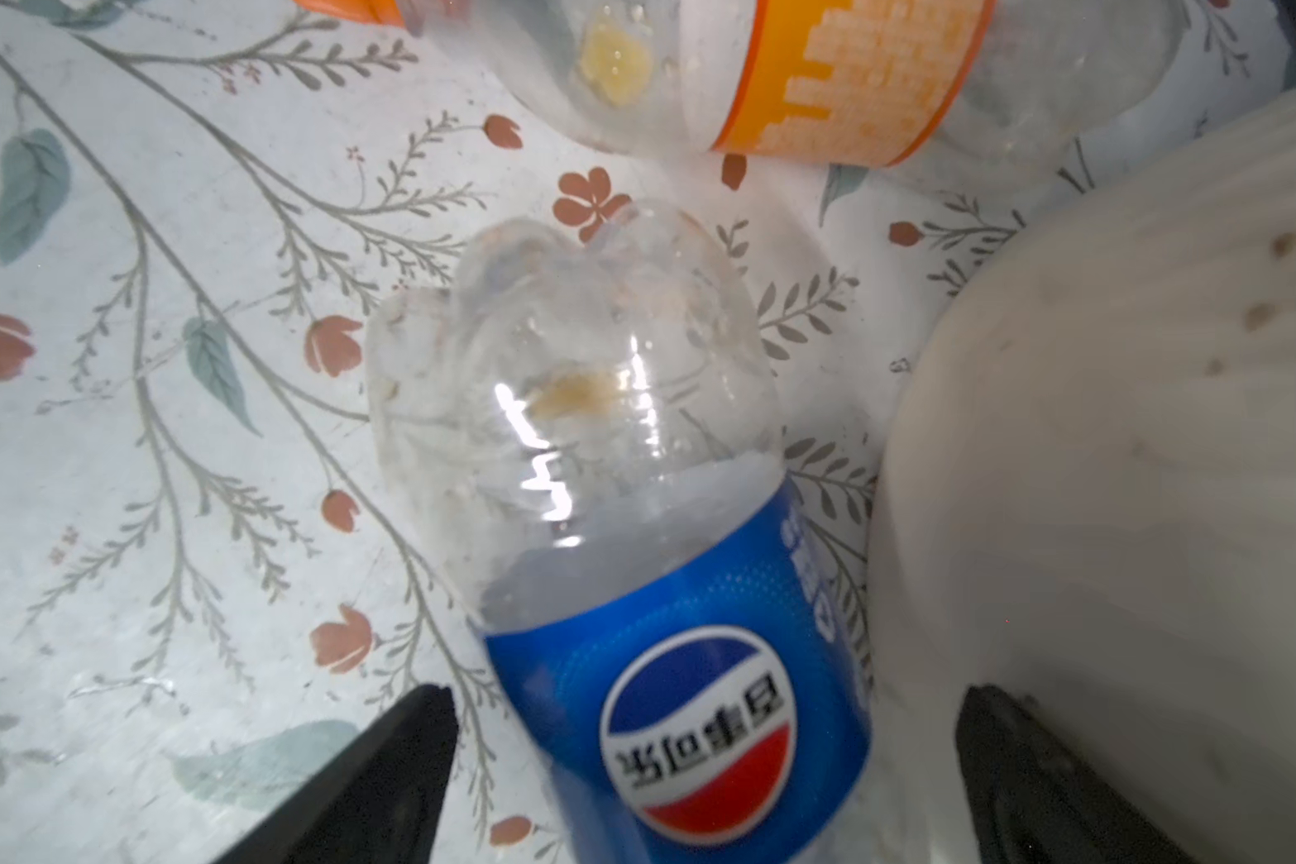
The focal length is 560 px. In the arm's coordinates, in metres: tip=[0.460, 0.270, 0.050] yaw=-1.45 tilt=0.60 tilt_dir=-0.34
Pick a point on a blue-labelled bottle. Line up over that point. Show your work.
Blue-labelled bottle: pixel (632, 517)
Spot straight below the gripper: (704, 717)
Error right in the picture ≈ -0.016 m
Error up in the picture ≈ 0.035 m
Picture right, in the arm's axes = (cos(yaw), sin(yaw)) = (cos(-1.45), sin(-1.45)) = (0.121, -0.993)
Picture up, in the arm's axes = (-sin(yaw), cos(yaw)) = (0.993, 0.121)
Move = error right × picture right + error up × picture up = -0.016 × (0.121, -0.993) + 0.035 × (0.993, 0.121) = (0.033, 0.020) m
Goal = tip + move = (0.460, 0.270) + (0.033, 0.020) = (0.493, 0.290) m
Distance to move = √(0.033² + 0.020²) = 0.039 m
Lined up already (within 0.02 m)? 0.039 ≥ 0.02, so no
